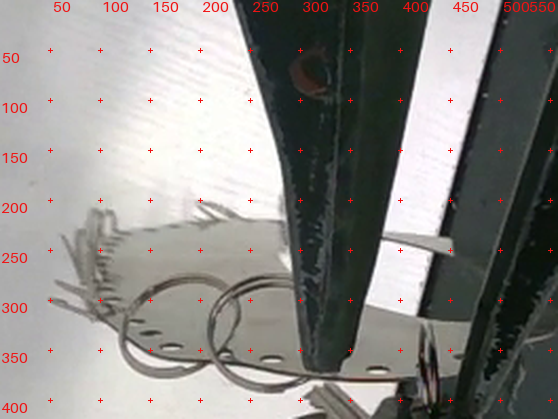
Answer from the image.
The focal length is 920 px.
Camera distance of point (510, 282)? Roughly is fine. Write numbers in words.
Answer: Four inches.
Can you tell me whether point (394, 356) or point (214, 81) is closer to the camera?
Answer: Point (394, 356).
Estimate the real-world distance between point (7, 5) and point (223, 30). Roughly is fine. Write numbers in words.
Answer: Three inches.
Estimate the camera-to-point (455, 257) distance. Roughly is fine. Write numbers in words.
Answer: Seventeen inches.
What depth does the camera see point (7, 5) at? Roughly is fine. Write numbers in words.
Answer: Thirteen inches.
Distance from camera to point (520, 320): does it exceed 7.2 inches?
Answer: No.
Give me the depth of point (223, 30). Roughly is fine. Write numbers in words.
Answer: Fifteen inches.
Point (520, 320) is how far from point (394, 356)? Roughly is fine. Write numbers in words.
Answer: Two inches.
